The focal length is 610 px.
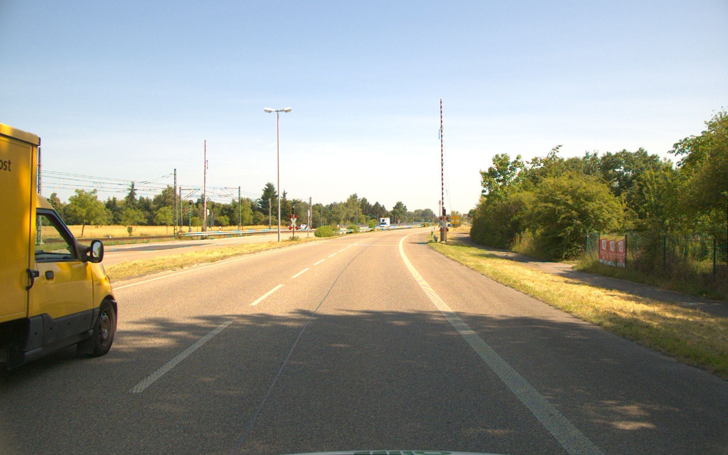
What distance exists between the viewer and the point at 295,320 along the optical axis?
31.5 feet

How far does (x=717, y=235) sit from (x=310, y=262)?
13.8 metres

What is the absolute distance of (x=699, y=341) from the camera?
8.02 meters

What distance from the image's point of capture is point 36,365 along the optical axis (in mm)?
5663

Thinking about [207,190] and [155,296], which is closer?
[155,296]

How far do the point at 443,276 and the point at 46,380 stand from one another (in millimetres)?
13306

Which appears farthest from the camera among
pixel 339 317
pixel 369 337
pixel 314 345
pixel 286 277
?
pixel 286 277

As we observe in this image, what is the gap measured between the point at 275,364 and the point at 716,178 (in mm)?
16822

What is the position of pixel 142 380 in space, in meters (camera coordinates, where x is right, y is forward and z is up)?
(-2.23, 6.00, -1.47)

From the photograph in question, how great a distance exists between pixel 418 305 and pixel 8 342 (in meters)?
7.90

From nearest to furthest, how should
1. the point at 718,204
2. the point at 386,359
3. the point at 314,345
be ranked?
the point at 386,359 → the point at 314,345 → the point at 718,204

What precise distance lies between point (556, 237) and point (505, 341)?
27696mm

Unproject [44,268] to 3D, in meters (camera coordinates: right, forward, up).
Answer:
(-2.92, 5.49, -0.38)

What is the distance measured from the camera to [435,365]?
6708mm

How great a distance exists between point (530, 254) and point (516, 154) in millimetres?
13781

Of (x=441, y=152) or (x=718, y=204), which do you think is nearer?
(x=718, y=204)

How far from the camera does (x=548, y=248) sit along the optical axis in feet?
114

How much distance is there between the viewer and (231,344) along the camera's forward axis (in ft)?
25.4

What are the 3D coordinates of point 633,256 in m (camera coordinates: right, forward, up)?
(10.31, 23.99, -1.23)

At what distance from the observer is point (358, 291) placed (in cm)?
1384

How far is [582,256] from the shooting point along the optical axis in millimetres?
29071

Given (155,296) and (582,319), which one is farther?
(155,296)

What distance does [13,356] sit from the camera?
5075 millimetres
